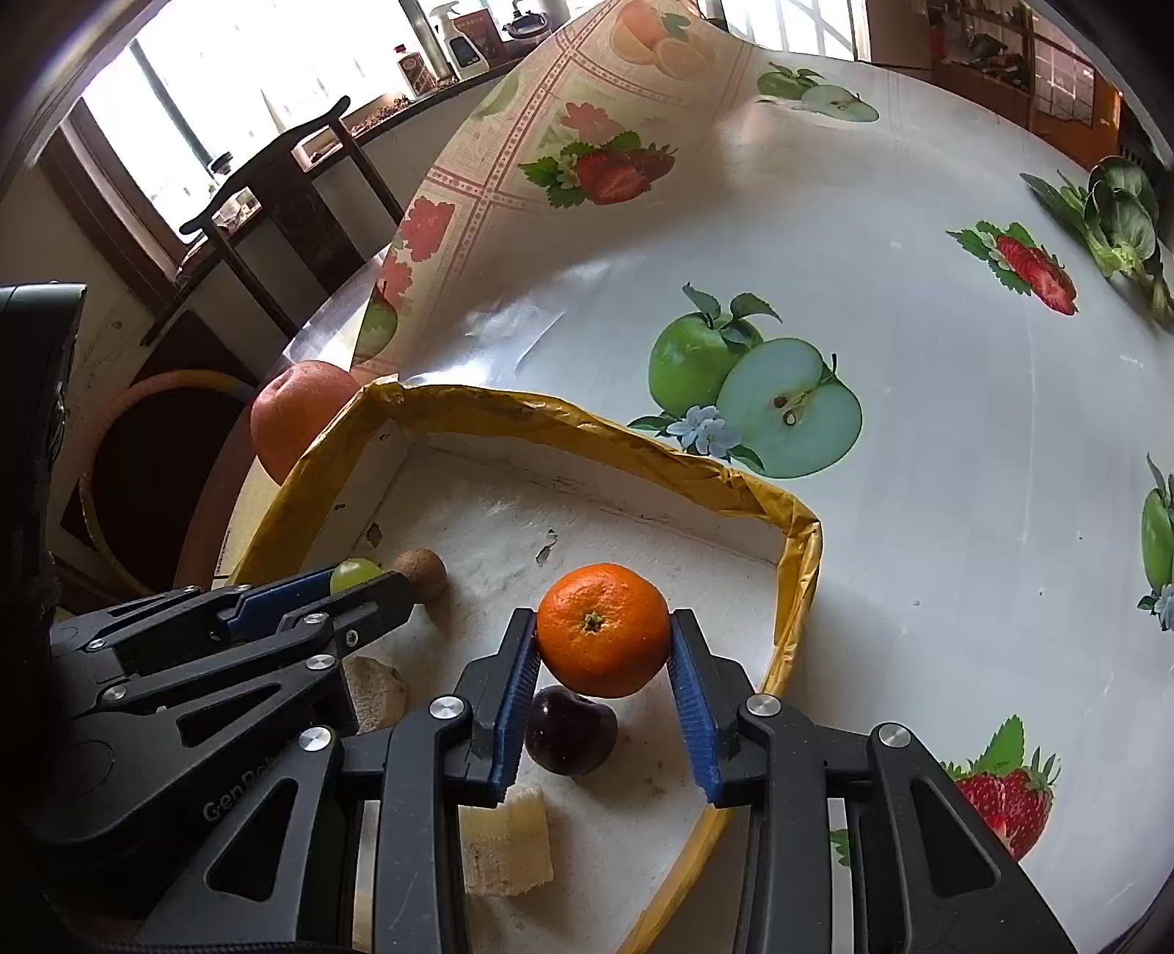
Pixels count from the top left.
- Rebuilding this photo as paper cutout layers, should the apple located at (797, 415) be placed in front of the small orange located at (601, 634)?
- No.
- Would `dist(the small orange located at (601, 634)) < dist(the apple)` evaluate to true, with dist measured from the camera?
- Yes.
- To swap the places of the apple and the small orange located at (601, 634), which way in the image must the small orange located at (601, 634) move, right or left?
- Right.
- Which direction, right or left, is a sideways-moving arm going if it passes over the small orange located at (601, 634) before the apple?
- Right.
